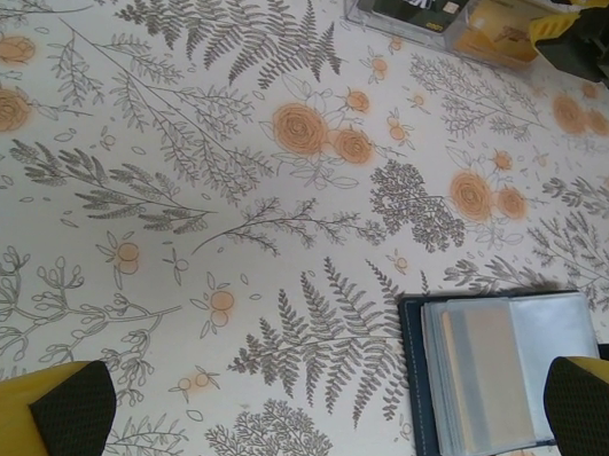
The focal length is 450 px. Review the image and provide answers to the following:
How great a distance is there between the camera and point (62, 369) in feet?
0.288

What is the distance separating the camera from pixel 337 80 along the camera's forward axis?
334 mm

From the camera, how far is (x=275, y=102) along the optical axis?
0.309m

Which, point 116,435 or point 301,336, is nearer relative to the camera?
point 116,435

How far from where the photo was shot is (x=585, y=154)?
41.7 cm

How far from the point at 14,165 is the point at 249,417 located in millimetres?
184

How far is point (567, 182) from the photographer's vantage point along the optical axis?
39.5 cm

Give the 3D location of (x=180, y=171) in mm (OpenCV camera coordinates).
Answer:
(-74, -34, 271)

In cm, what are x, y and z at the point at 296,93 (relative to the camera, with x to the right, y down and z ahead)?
(-0.6, -9.6, 31.7)

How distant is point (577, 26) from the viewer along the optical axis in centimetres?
29.1

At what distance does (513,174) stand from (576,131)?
0.368ft

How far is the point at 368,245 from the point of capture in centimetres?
30.2

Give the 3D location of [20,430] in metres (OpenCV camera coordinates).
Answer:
(-0.044, 0.031, 0.070)

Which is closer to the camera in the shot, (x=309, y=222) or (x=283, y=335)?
(x=283, y=335)

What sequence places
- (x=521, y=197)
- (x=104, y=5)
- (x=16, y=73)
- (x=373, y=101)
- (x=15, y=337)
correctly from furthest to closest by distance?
1. (x=521, y=197)
2. (x=373, y=101)
3. (x=104, y=5)
4. (x=16, y=73)
5. (x=15, y=337)

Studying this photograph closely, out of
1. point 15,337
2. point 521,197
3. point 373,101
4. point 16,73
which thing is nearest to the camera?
point 15,337

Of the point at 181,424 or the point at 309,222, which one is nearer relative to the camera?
the point at 181,424

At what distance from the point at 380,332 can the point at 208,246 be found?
0.397 ft

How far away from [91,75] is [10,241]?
10.8 centimetres

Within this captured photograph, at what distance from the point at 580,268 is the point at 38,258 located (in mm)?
396

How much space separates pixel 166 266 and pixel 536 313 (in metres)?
0.258

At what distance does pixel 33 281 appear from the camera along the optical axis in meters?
0.227

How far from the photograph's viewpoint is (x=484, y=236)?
341 mm
